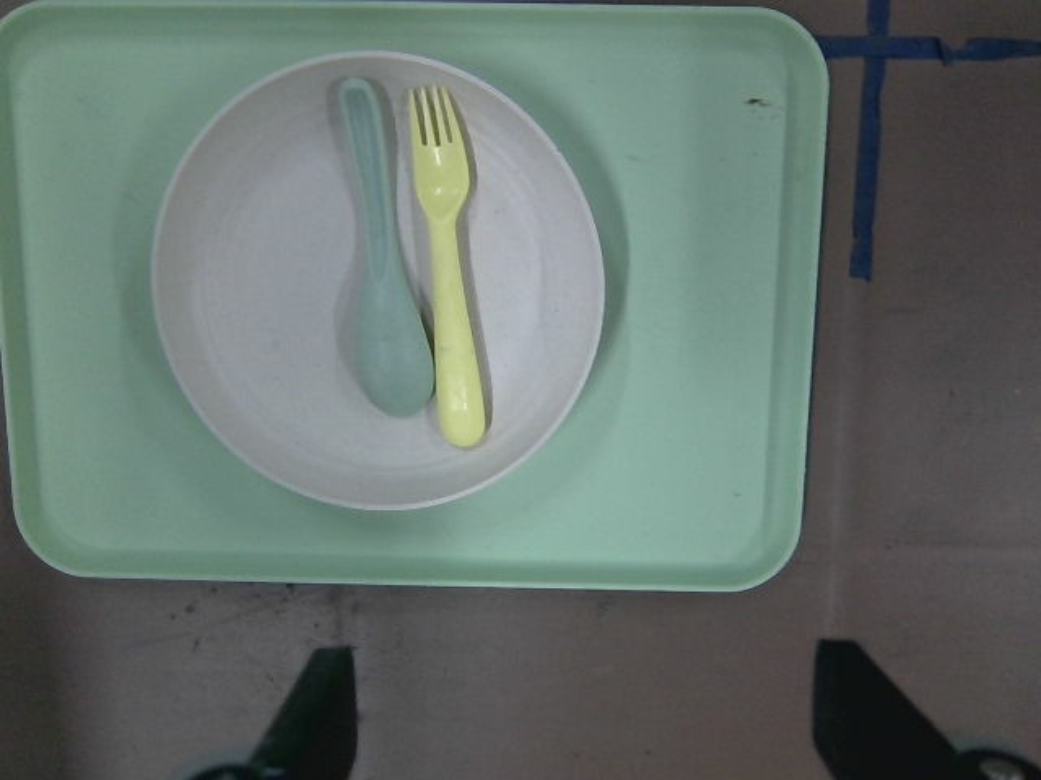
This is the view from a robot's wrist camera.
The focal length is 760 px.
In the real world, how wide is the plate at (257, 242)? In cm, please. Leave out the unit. 19.7
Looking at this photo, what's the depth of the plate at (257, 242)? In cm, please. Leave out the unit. 35.0
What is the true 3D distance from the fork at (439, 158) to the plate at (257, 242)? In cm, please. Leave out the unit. 9.4
